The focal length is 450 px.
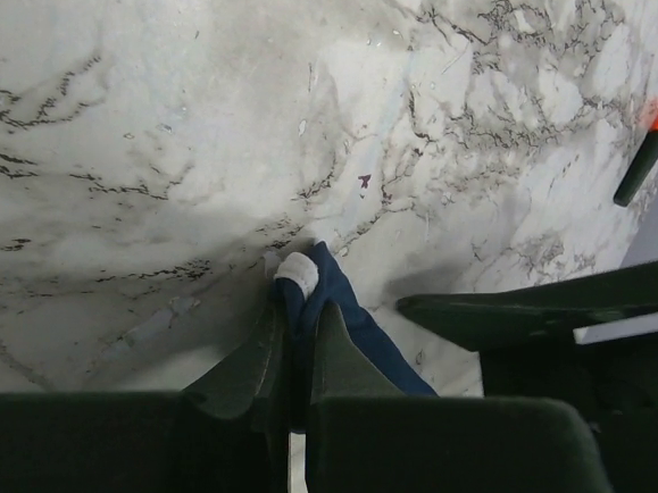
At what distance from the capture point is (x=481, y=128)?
0.687ft

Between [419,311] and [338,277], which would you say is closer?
[338,277]

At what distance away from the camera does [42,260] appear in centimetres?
9.9

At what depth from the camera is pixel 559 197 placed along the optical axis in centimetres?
32.2

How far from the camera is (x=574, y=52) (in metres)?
0.25

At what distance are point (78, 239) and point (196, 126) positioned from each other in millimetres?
39

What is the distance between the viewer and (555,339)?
21.3cm

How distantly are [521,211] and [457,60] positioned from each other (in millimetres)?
139

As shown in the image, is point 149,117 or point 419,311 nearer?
point 149,117

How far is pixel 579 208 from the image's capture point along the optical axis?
367 mm

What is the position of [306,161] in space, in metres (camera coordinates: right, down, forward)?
(-0.007, -0.027, 0.142)

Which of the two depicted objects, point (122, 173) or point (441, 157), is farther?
point (441, 157)

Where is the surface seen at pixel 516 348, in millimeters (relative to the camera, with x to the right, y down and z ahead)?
(95, 51, 224)

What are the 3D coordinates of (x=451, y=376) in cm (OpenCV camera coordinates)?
(8.6, 9.2, 31.2)

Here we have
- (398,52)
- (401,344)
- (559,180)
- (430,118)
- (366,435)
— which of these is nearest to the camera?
(366,435)

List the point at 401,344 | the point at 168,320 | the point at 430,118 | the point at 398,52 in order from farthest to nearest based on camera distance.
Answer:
the point at 401,344 > the point at 430,118 > the point at 398,52 > the point at 168,320

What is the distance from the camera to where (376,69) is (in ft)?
0.48

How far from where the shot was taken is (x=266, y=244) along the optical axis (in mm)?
144

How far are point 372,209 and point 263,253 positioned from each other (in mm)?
52

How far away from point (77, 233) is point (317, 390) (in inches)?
2.66

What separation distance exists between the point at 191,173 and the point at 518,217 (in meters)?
0.23

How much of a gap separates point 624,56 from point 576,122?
65 millimetres

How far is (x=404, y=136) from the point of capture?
0.562ft
